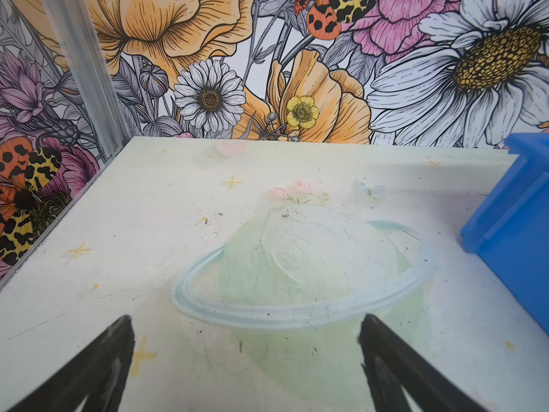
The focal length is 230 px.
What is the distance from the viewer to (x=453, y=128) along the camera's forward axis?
1.491 feet

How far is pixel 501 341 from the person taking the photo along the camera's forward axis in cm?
21.4

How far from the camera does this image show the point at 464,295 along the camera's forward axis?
239mm

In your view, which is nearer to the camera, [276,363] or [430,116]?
[276,363]

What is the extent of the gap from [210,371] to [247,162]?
26.9 centimetres

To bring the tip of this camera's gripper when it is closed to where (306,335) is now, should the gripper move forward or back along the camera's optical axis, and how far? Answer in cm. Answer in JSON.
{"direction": "forward", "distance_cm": 10.3}

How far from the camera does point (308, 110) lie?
422 mm

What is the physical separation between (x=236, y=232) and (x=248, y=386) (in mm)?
138

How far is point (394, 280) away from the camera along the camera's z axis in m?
0.244

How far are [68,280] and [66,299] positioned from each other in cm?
2.0

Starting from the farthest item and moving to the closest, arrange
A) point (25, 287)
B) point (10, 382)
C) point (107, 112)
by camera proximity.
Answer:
point (107, 112) > point (25, 287) > point (10, 382)

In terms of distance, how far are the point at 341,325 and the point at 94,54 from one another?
488mm

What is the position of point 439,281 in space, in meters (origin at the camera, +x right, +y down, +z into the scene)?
(0.158, 0.068, 0.248)

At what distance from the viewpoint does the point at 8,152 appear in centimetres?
23.7

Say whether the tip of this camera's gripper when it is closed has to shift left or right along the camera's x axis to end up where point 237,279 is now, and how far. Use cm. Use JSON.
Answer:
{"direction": "left", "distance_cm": 2.6}

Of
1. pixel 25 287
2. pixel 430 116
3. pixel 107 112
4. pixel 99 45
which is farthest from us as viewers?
pixel 430 116

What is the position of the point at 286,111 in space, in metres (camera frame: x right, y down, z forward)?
(0.018, -0.162, 0.422)

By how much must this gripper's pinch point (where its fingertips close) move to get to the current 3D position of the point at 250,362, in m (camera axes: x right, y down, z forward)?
(-0.007, 0.064, 0.084)

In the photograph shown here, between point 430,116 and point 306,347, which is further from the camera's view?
point 430,116

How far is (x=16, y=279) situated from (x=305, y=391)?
277mm

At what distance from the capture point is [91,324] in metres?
0.181

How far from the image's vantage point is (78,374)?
6.0 cm

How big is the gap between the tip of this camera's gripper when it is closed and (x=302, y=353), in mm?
115

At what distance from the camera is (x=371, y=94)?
1.344ft

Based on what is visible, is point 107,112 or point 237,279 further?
point 107,112

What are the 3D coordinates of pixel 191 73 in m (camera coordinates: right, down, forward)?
(-0.143, -0.210, 0.373)

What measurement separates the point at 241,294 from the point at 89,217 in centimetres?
21.0
